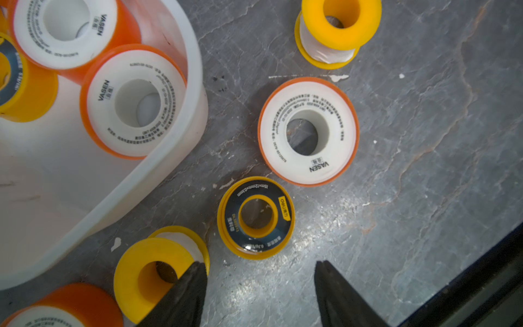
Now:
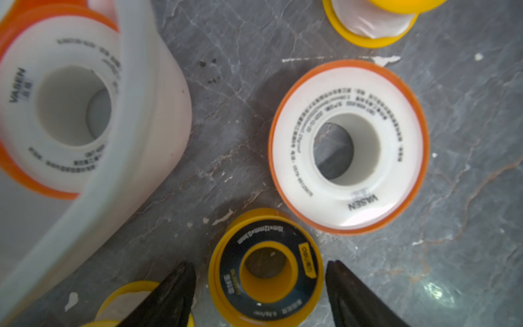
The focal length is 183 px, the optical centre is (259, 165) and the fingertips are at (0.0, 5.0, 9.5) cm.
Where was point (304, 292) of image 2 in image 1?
[282, 231]
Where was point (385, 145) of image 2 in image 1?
[332, 130]
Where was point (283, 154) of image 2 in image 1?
[267, 135]
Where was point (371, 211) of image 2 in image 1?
[325, 172]
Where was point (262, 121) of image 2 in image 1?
[255, 117]
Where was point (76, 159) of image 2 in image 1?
[136, 135]
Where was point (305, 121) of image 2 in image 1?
[281, 114]
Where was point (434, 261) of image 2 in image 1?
[378, 218]
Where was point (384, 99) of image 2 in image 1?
[331, 101]
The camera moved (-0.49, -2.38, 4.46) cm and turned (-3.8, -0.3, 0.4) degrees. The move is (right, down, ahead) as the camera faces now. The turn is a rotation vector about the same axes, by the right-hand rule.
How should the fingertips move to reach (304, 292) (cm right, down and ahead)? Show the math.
In image 1: (282, 231)
Lens distortion: small
With the camera's turn undone = (282, 231) rotated by (3.8, 0.3, -0.4) degrees = (283, 217)
Parallax in y = 217 - 292 = -75 px
Pixels from centre = 217 - 165 = 52 px
Depth = (focal length × move down - pixels from centre × move ahead) / parallax = (183 × (-2.38) - 52 × 4.46) / (-75) = (-435.54 - 231.92) / (-75) = -667.46 / (-75) = 8.9 cm
Right of the camera ≈ 2.2 cm
Down from the camera ≈ 5.8 cm
Offset = (right, down, depth) - fingertips = (2.2, 5.8, 8.9) - (0.0, 5.0, 9.5) = (2.2, 0.8, -0.6) cm
Between the fingers? maybe
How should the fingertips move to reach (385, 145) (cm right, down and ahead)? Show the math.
In image 1: (332, 130)
Lens distortion: small
With the camera's turn undone = (332, 130) rotated by (3.8, 0.3, -0.4) degrees = (334, 117)
Parallax in x = 334 - 385 = -51 px
Pixels from centre = 334 - 259 = 75 px
Depth = (focal length × move right - pixels from centre × move ahead) / parallax = (183 × (-0.49) - 75 × 4.46) / (-51) = (-89.67 - 334.5) / (-51) = -424.17 / (-51) = 8.3 cm
Right of the camera = (x - centre x) × depth / focal length = (385 - 259) × 8.3 / 183 = 5.7 cm
Down from the camera = (y - centre y) × depth / focal length = (145 - 165) × 8.3 / 183 = -0.9 cm
Offset = (right, down, depth) - fingertips = (5.7, -0.9, 8.3) - (0.0, 5.0, 9.5) = (5.7, -5.9, -1.2) cm
Between the fingers? no
